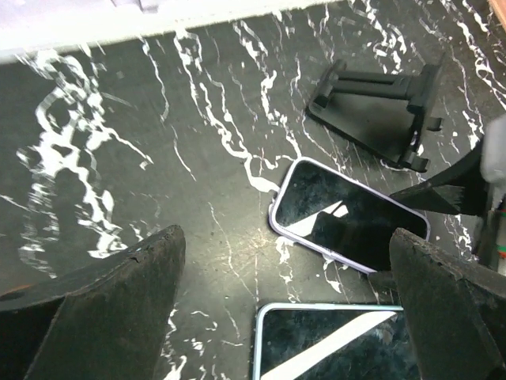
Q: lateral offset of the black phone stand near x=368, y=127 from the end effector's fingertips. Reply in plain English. 8.1 centimetres right to line up with the black phone stand near x=368, y=127.
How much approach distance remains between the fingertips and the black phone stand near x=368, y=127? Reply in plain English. Roughly 19.5 centimetres.
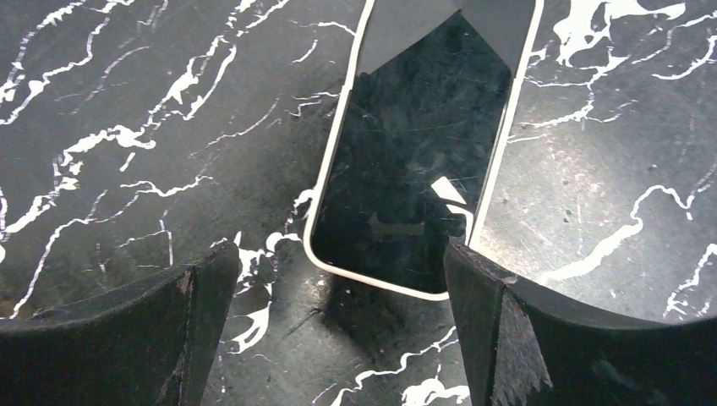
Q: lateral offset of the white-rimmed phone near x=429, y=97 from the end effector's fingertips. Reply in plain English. 4.1 centimetres right to line up with the white-rimmed phone near x=429, y=97.
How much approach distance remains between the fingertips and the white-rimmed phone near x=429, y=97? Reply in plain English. Roughly 6.3 centimetres.
